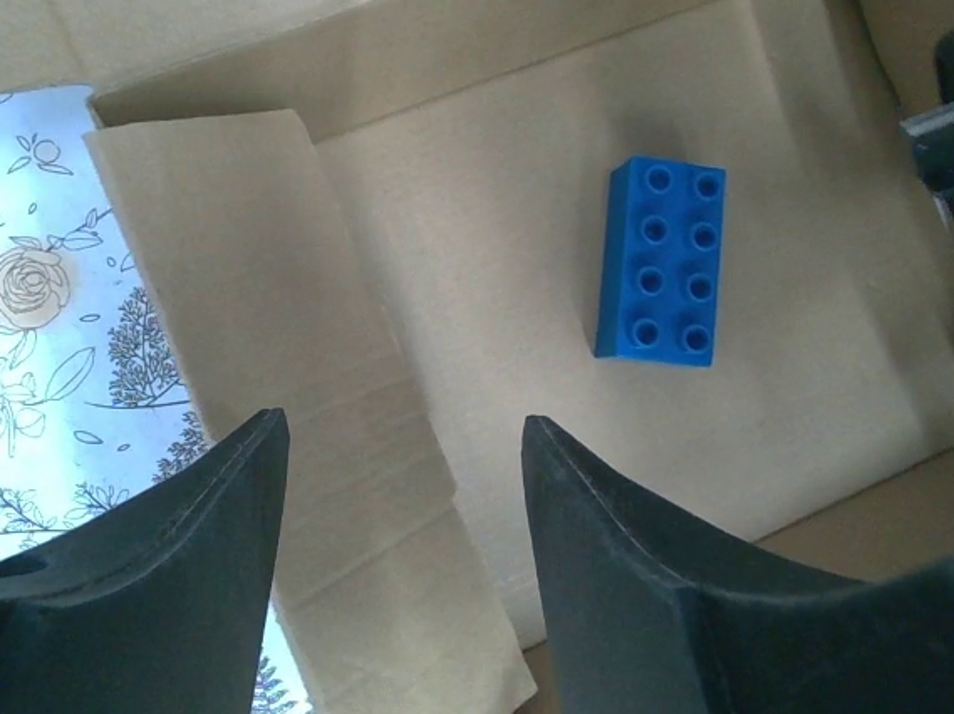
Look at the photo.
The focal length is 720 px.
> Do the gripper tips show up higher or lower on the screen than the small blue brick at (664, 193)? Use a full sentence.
In the image, the gripper tips appear lower than the small blue brick at (664, 193).
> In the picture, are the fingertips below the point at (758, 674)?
No.
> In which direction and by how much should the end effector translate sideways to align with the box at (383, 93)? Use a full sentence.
The off-center distance of the box at (383, 93) from the gripper centerline is 0.9 cm left.
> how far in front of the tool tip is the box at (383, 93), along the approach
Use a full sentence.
The axial distance from the jaws to the box at (383, 93) is 11.8 cm.
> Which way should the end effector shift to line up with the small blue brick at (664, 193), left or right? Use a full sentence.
With respect to the fingers, the small blue brick at (664, 193) is located on the right.
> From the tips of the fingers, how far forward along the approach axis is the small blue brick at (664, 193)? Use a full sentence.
The approach-axis offset between the TCP and the small blue brick at (664, 193) is 9.9 cm.
